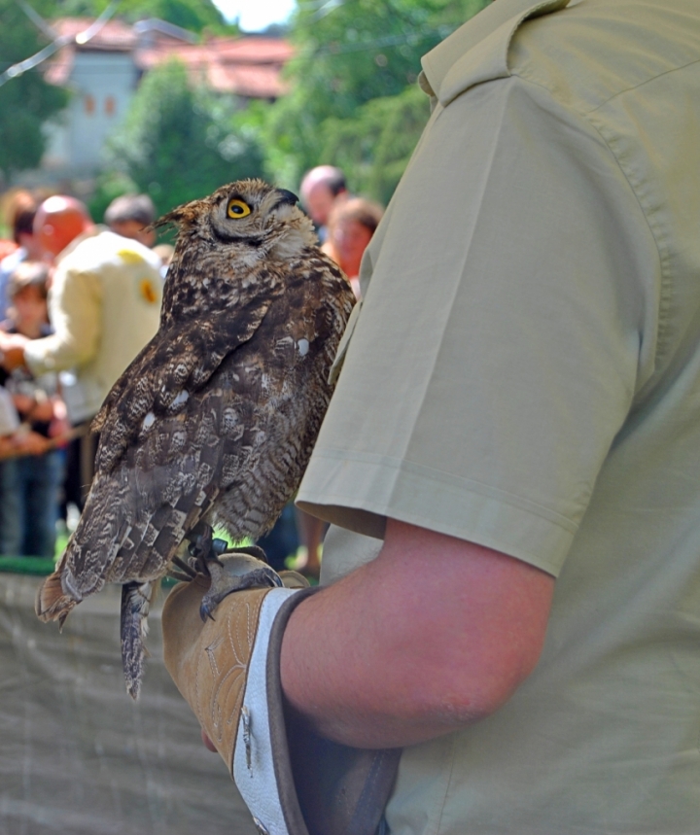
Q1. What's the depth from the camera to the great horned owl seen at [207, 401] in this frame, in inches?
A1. 43.0

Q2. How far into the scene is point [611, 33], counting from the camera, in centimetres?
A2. 70.7

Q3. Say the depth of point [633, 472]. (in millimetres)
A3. 719

